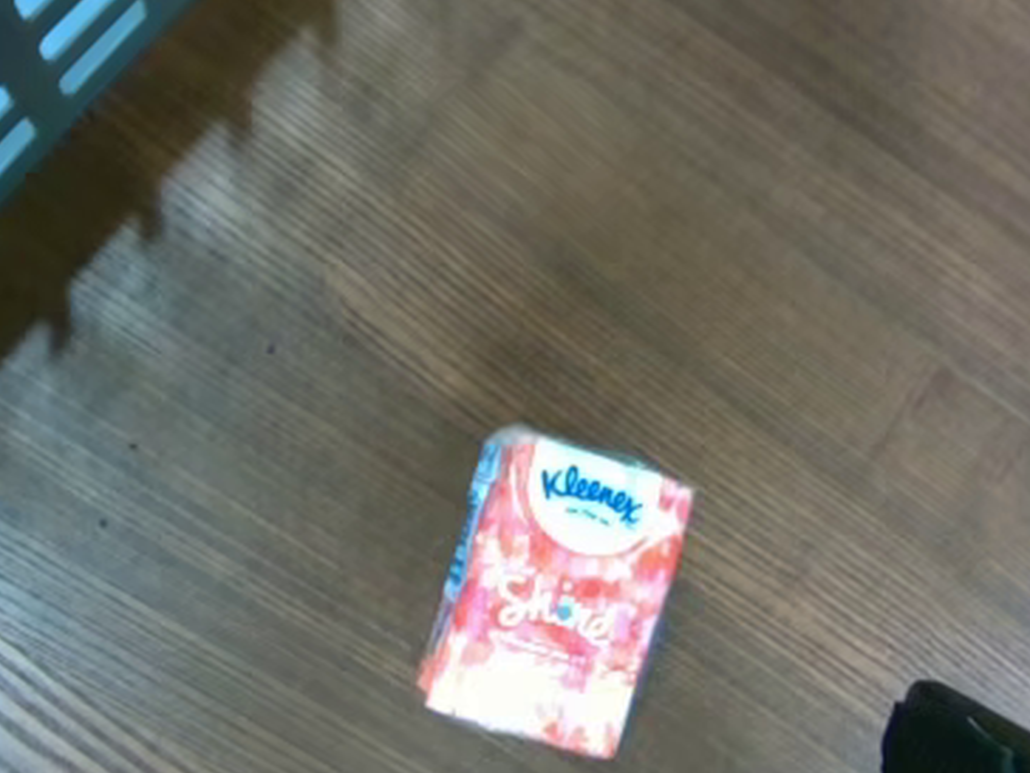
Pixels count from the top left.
[request] Can I get the width of the red-and-white packet at [581, 513]? A rough figure will do. Reply in plain English.
[reply] roughly 5 cm
